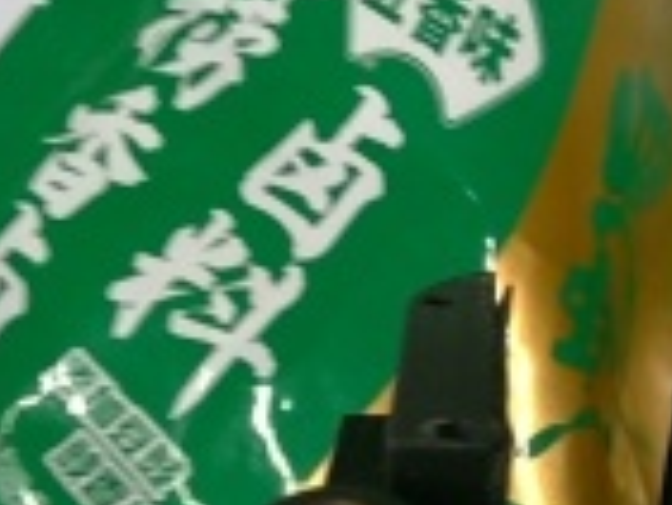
Input: between the pouch at 607,259 and point 259,92 which is further from camera
Output: point 259,92
Input: How far does point 245,21 lie from the point of view of this shot? Give it in inches.
Output: 6.6
Input: closest to cam between point 631,273 and point 131,92?
Output: point 631,273
Input: Which has the larger depth value, point 450,197 or point 240,16?
Output: point 240,16
Input: What depth does the camera see point 397,64 at? Give it in inches.
Output: 5.9
Input: Distance, point 450,197 to the pouch at 607,259? Give it in inches.
Output: 1.7
